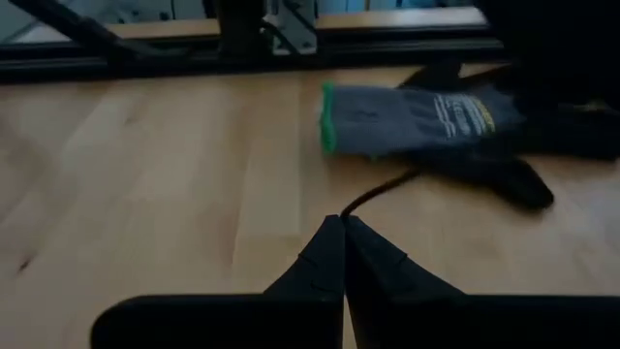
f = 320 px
[request] the depth at the point at (x=146, y=249) (cm)?
[reply] 20.9 centimetres.
[request] Is it the case that the point at (x=299, y=102) lies farther from the camera than the point at (x=159, y=195)? Answer yes or no.
[reply] Yes.
[request] Compute the depth of the point at (x=523, y=88) in camera coordinates. I need it in cm.
[reply] 27.0 centimetres.
[request] The point at (x=106, y=234) to the point at (x=146, y=249), how far (cm)?
[reply] 3.6 centimetres.
